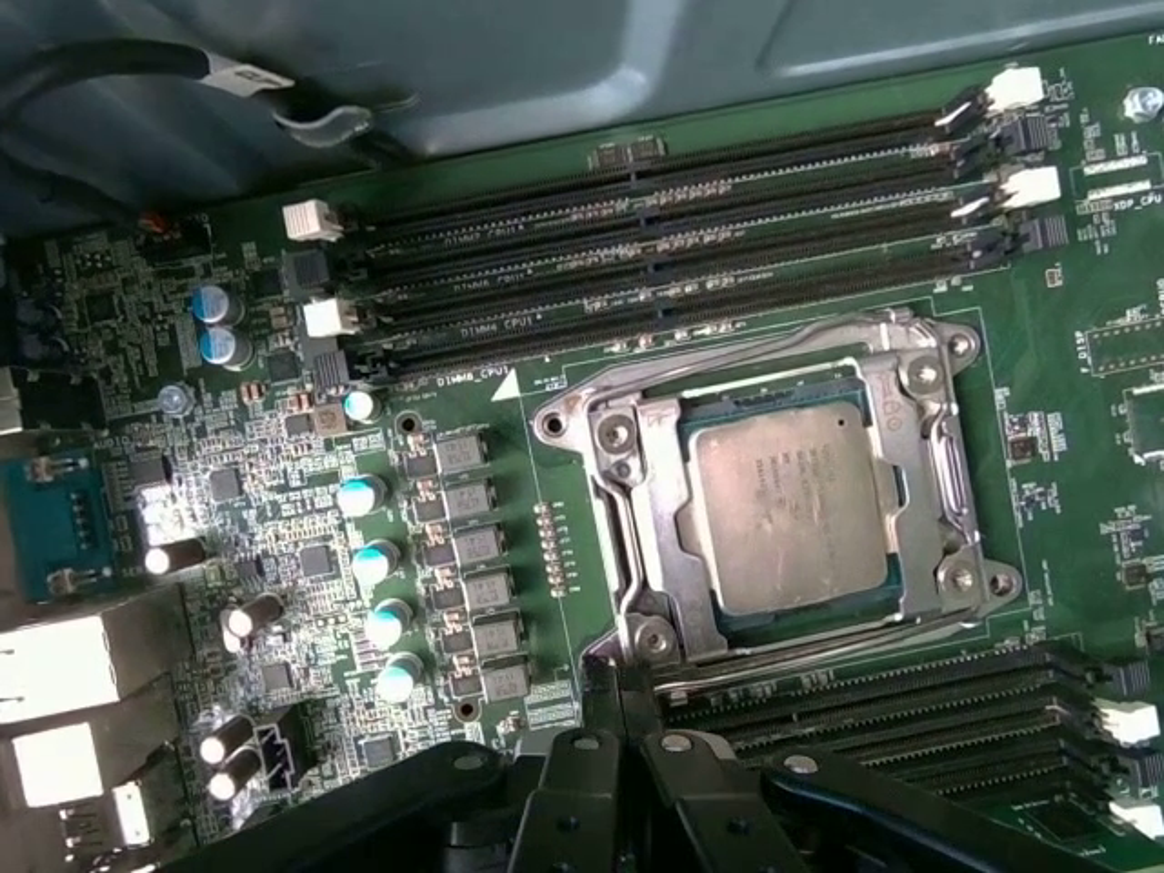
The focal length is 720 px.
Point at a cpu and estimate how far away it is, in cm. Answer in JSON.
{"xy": [790, 501], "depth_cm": 15.9}
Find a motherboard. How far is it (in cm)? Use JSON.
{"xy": [273, 291], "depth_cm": 16.3}
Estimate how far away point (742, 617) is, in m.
0.16
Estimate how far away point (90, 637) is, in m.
0.14
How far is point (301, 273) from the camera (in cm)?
14.5
